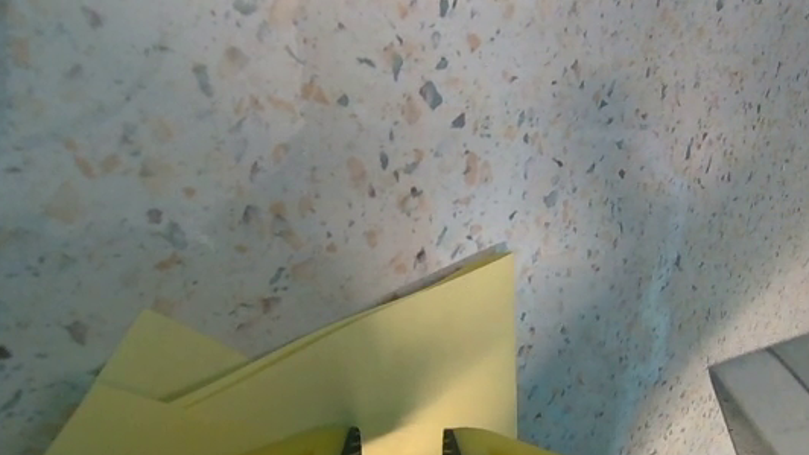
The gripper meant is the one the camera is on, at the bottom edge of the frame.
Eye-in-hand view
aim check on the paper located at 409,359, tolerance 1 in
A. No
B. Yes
B.
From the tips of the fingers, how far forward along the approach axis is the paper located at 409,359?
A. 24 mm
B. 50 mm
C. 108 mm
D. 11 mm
D.
